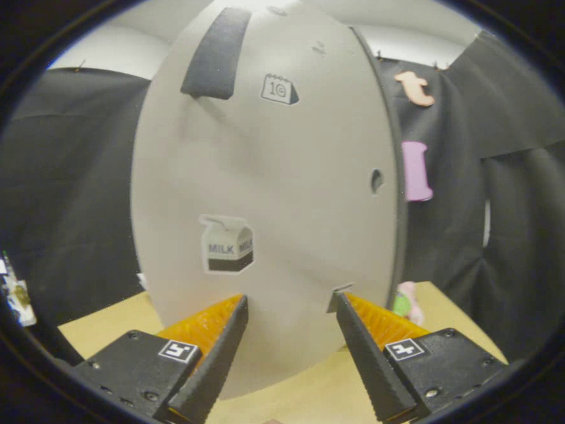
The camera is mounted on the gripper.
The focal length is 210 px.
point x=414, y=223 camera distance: 84.4 cm
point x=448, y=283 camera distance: 75.8 cm
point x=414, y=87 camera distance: 71.3 cm
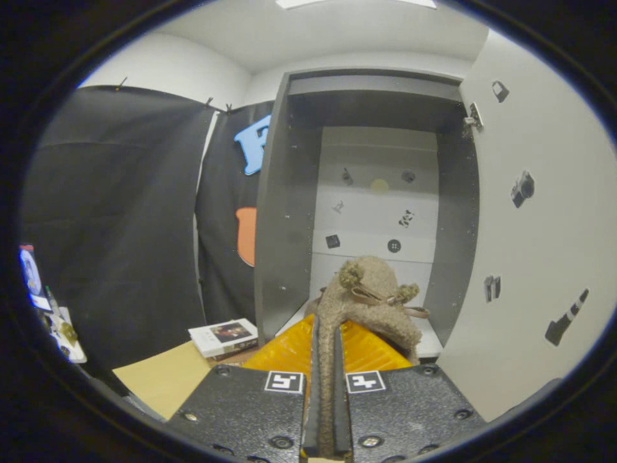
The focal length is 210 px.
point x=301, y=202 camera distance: 47.8 cm
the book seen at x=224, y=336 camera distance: 63.5 cm
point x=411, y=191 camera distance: 51.7 cm
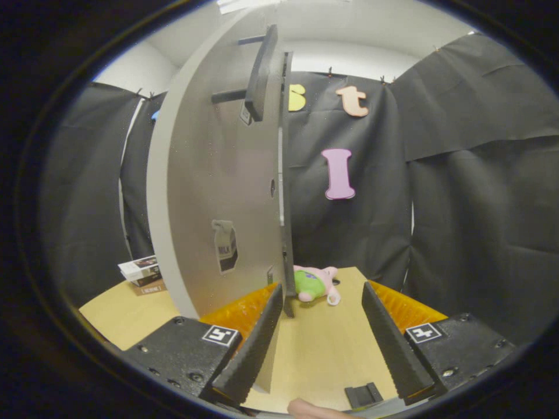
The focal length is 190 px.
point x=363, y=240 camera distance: 99.3 cm
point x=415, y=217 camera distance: 81.8 cm
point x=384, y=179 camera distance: 91.6 cm
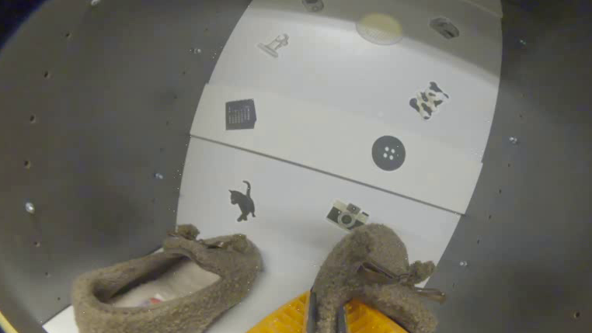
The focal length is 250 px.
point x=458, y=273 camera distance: 19.9 cm
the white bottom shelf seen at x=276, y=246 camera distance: 28.8 cm
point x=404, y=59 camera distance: 25.2 cm
